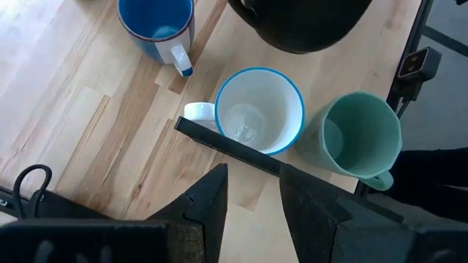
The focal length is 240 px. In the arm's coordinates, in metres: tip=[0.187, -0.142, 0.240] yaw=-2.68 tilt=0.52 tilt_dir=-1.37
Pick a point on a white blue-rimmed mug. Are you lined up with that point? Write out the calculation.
White blue-rimmed mug: at (256, 113)
Going straight down, the gripper lands at: (219, 171)
Offset right in the image: about 0.047 m
Offset up in the image: about 0.078 m
Image right, in the arm's axes = (cos(yaw), sin(yaw)) = (cos(-2.68), sin(-2.68)) = (-0.895, -0.445)
Image up, in the arm's axes = (-sin(yaw), cos(yaw)) = (0.445, -0.895)
Move = offset right * image right + offset up * image up = 0.047 * (-0.895, -0.445) + 0.078 * (0.445, -0.895) = (-0.007, -0.091) m
Goal = tip + move = (0.187, -0.142) + (-0.007, -0.091) = (0.180, -0.233) m
Distance to move = sqrt((-0.007)^2 + (-0.091)^2) = 0.091 m
Lined up (within 0.02 m)? 0.091 >= 0.02, so no
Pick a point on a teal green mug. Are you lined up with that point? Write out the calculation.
Teal green mug: at (348, 143)
Going straight down, the gripper lands at: (219, 171)
Offset right in the image: about 0.172 m
Offset up in the image: about 0.036 m
Image right, in the arm's axes = (cos(yaw), sin(yaw)) = (cos(-2.68), sin(-2.68)) = (-0.895, -0.445)
Image up, in the arm's axes = (-sin(yaw), cos(yaw)) = (0.445, -0.895)
Move = offset right * image right + offset up * image up = 0.172 * (-0.895, -0.445) + 0.036 * (0.445, -0.895) = (-0.138, -0.109) m
Goal = tip + move = (0.187, -0.142) + (-0.138, -0.109) = (0.049, -0.251) m
Distance to move = sqrt((-0.138)^2 + (-0.109)^2) = 0.176 m
Lined up (within 0.02 m)? 0.176 >= 0.02, so no
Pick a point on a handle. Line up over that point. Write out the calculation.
Handle: at (381, 183)
Going straight down, the gripper lands at: (219, 171)
Offset right in the image: about 0.174 m
Offset up in the image: about -0.014 m
Image right, in the arm's axes = (cos(yaw), sin(yaw)) = (cos(-2.68), sin(-2.68)) = (-0.895, -0.445)
Image up, in the arm's axes = (-sin(yaw), cos(yaw)) = (0.445, -0.895)
Move = offset right * image right + offset up * image up = 0.174 * (-0.895, -0.445) + (-0.014) * (0.445, -0.895) = (-0.162, -0.065) m
Goal = tip + move = (0.187, -0.142) + (-0.162, -0.065) = (0.025, -0.207) m
Distance to move = sqrt((-0.162)^2 + (-0.065)^2) = 0.175 m
Lined up already (within 0.02 m)? 0.175 >= 0.02, so no
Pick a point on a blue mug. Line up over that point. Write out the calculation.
Blue mug: at (158, 21)
Going straight down, the gripper lands at: (219, 171)
Offset right in the image: about -0.093 m
Offset up in the image: about 0.219 m
Image right, in the arm's axes = (cos(yaw), sin(yaw)) = (cos(-2.68), sin(-2.68)) = (-0.895, -0.445)
Image up, in the arm's axes = (-sin(yaw), cos(yaw)) = (0.445, -0.895)
Move = offset right * image right + offset up * image up = -0.093 * (-0.895, -0.445) + 0.219 * (0.445, -0.895) = (0.181, -0.155) m
Goal = tip + move = (0.187, -0.142) + (0.181, -0.155) = (0.368, -0.297) m
Distance to move = sqrt(0.181^2 + (-0.155)^2) = 0.238 m
Lined up already (within 0.02 m)? 0.238 >= 0.02, so no
